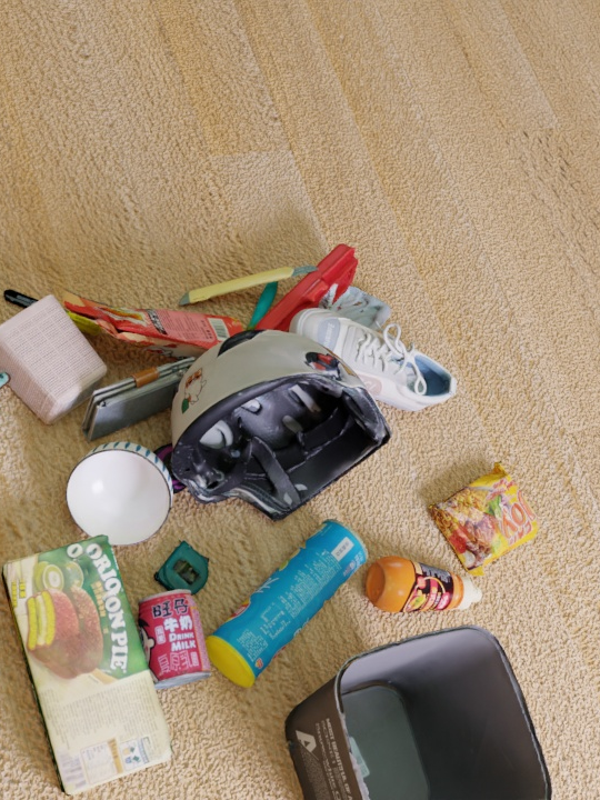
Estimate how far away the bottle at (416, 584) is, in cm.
122.5
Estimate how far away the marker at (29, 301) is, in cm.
123.5
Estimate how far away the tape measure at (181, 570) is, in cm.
115.2
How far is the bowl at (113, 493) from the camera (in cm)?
113.6
